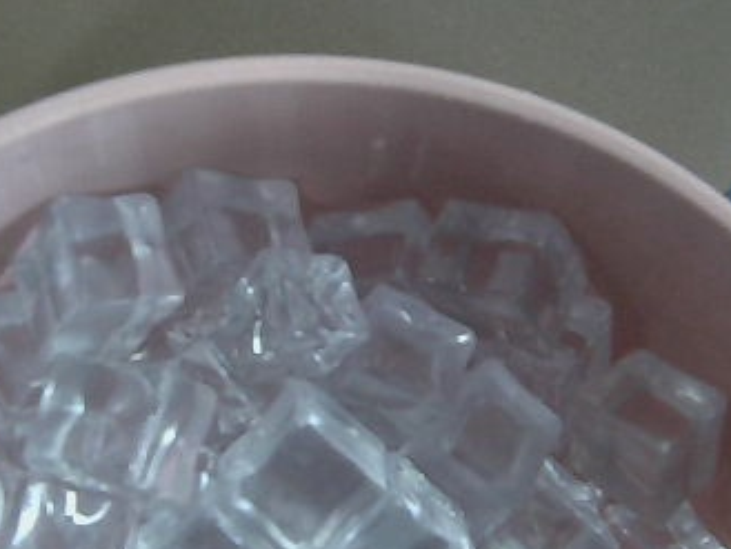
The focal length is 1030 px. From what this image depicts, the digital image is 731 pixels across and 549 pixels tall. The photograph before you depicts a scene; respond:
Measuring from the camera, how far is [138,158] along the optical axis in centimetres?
16.7

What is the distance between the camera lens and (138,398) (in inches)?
7.02

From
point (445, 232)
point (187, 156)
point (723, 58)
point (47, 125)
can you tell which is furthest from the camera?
point (723, 58)

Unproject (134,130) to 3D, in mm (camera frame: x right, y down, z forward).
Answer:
(-34, -21, 152)

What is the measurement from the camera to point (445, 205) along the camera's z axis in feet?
0.633

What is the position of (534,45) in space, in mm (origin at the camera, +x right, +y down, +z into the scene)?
(39, -52, 237)

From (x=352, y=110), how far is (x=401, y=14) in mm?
91

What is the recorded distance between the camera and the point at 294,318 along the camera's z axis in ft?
0.610

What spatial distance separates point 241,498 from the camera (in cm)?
18.2

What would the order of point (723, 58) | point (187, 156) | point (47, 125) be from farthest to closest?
point (723, 58)
point (187, 156)
point (47, 125)

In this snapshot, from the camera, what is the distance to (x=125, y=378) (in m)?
0.178

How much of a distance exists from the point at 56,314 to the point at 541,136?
0.089 m

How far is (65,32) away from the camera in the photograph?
9.12 inches

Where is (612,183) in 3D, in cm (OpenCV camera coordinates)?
(3.7, -1.4, 15.4)

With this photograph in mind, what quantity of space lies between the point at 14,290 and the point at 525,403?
9.6 cm

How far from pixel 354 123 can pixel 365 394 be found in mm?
55

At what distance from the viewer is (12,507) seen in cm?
18.0

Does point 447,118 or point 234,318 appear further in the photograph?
point 234,318

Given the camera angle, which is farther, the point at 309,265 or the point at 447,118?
the point at 309,265

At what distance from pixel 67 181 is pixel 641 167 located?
0.090 m

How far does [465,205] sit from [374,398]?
0.130ft

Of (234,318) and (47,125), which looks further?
(234,318)

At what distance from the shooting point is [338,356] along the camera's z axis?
7.37 inches
